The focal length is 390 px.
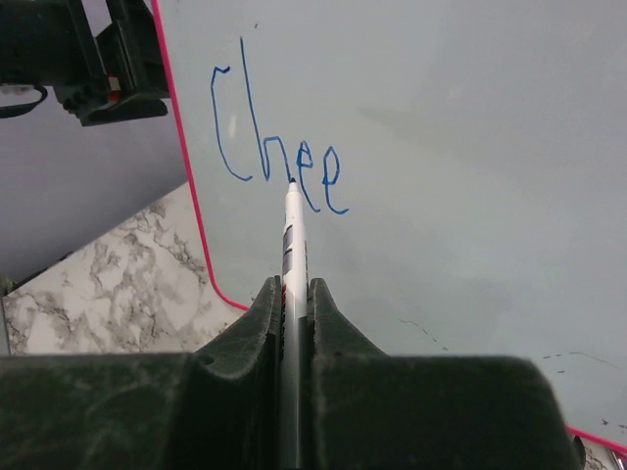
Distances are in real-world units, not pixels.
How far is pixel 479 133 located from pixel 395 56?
0.065 meters

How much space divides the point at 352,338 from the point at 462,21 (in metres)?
0.182

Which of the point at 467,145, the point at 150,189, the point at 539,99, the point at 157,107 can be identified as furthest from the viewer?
the point at 150,189

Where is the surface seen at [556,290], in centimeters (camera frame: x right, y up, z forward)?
(14.4, -3.1, 22.8)

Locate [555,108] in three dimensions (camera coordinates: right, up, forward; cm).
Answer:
(11.9, 6.5, 18.9)

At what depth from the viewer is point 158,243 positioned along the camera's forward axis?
502 millimetres

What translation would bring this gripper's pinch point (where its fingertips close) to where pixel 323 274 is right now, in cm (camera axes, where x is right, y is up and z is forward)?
(1.2, -1.3, 18.6)

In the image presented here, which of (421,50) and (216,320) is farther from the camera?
(216,320)

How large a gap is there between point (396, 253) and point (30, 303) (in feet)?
1.555

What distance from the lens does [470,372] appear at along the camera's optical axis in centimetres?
3.4

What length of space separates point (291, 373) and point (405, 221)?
0.184 metres

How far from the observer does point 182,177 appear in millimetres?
608

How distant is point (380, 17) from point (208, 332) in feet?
1.086

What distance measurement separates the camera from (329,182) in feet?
0.939

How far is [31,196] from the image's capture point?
0.496m

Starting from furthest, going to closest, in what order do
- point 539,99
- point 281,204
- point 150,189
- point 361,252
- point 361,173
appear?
point 150,189, point 281,204, point 361,252, point 361,173, point 539,99

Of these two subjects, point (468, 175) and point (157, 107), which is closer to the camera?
point (468, 175)

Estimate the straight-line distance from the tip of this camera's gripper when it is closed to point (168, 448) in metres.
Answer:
0.115

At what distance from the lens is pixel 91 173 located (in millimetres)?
525

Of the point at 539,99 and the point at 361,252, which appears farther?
the point at 361,252

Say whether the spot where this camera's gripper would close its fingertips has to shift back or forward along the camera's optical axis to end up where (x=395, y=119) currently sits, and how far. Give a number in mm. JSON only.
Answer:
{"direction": "forward", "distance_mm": 88}

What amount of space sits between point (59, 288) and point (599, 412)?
22.52 inches

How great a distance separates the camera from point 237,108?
0.292 m

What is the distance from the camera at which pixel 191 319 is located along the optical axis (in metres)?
0.419

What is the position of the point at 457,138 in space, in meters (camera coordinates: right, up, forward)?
(0.081, 0.058, 0.222)

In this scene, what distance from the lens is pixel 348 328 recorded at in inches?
3.75

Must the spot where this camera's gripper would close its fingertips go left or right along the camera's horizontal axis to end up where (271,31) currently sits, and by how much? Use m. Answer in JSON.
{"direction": "left", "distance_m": 0.024}
